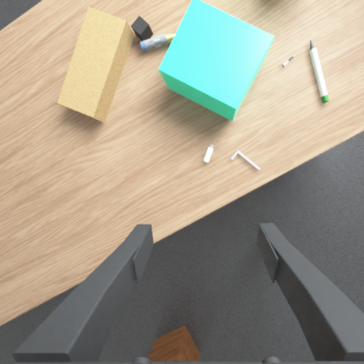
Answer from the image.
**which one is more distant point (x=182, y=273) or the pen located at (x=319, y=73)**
That would be point (x=182, y=273).

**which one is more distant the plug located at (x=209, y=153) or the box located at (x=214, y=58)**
That would be the plug.

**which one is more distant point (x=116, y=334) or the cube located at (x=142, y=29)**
That would be point (x=116, y=334).

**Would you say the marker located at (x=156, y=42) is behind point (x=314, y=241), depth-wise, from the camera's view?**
no

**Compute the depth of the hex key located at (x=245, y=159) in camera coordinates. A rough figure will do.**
About 36 centimeters.

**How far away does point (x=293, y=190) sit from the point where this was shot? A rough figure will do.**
It's roughly 99 centimeters from the lens.

